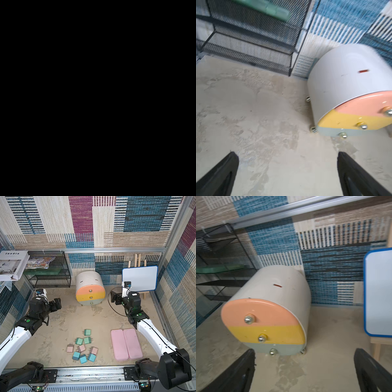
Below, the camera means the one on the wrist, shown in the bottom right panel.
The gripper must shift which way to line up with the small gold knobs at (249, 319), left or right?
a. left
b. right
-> a
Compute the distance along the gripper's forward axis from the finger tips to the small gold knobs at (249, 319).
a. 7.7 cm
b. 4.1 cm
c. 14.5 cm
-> c
